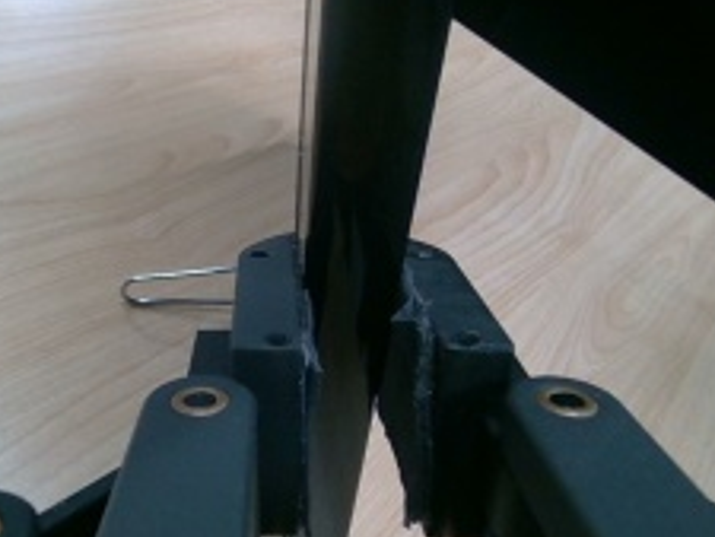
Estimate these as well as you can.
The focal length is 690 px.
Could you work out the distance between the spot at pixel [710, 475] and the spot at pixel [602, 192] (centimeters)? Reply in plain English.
In the real scene, the spot at pixel [710, 475] and the spot at pixel [602, 192] are separated by 24.2 cm, point to point.
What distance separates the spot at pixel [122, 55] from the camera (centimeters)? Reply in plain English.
From where the picture was taken, the spot at pixel [122, 55] is about 39.9 cm away.
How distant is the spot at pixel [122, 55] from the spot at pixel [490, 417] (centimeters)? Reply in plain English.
From the spot at pixel [490, 417] to the spot at pixel [122, 55] it is 38.2 cm.
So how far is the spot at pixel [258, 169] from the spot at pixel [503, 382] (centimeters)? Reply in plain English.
A straight line from the spot at pixel [258, 169] to the spot at pixel [503, 382] would be 30.9 cm long.
